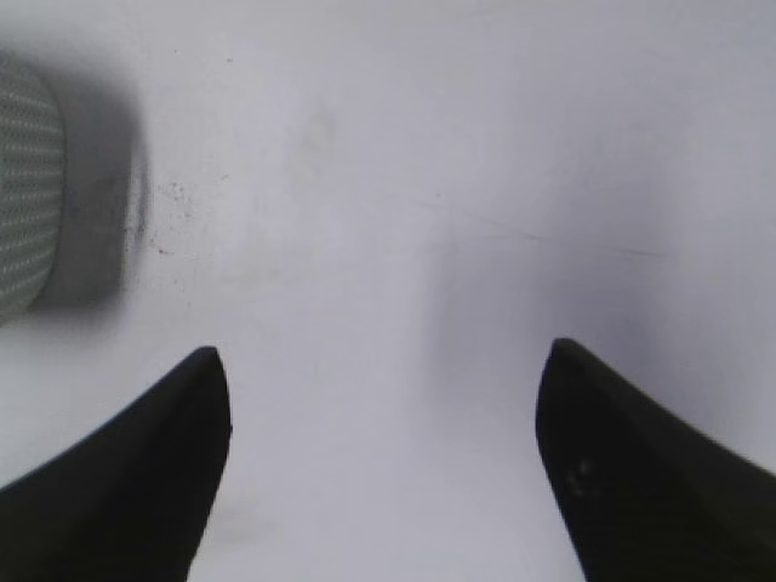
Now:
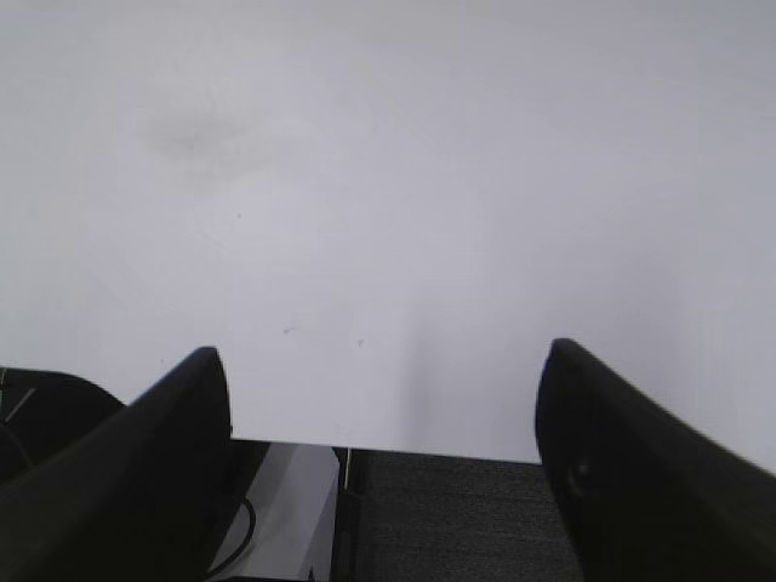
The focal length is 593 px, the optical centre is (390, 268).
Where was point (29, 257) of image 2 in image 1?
out of view
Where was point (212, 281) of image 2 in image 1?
out of view
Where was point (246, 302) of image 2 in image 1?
out of view
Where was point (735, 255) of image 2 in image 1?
out of view
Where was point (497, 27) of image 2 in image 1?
[435, 448]
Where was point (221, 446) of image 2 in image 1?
on the gripper
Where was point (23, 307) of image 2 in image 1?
out of view
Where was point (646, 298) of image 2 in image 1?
out of view
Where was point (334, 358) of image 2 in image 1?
out of view
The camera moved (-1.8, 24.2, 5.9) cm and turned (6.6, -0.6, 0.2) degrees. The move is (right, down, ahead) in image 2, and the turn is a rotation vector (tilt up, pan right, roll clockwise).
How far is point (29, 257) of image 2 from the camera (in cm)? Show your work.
In image 1: out of view, so can't triangulate
Estimated depth ~ 26.8 cm
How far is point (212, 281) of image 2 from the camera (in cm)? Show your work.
In image 1: out of view, so can't triangulate
Estimated depth ~ 26.7 cm
